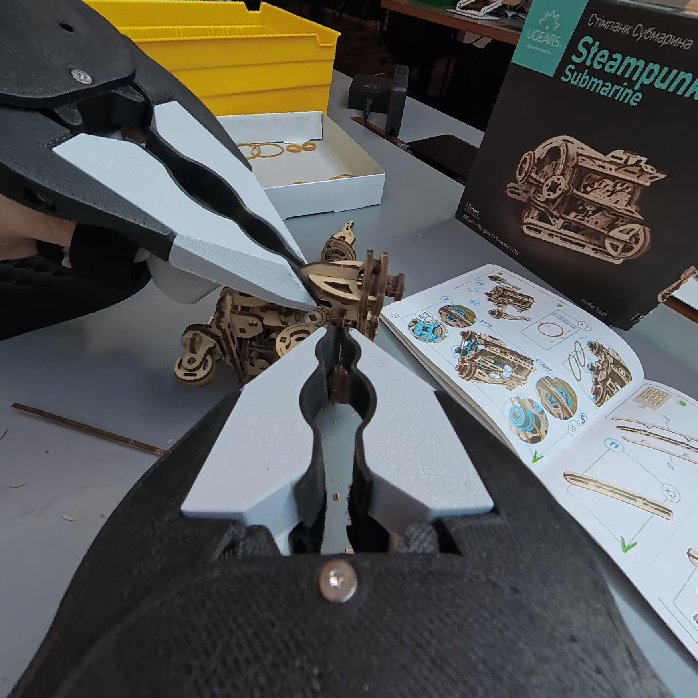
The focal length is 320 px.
1. Depth-wise, how much farther is pixel [660, 156] than pixel [664, 493]?
1.2 inches
2. Camera distance of pixel [380, 7]?
70.5 inches
3. Estimate how far from the lens pixel [367, 359] is.
4.3 inches
4. closest to cam between pixel [440, 220] and pixel [121, 56]?
Pixel [121, 56]
5. pixel [185, 235] further than 2.7 inches from cam
True or false?
True
6. I'm wondering how far pixel [660, 156] is from pixel [380, 7].
91.8 inches
7. If you measured straight from pixel [185, 235] to pixel [367, 359] with a ruler, what would you get?
3.1 inches
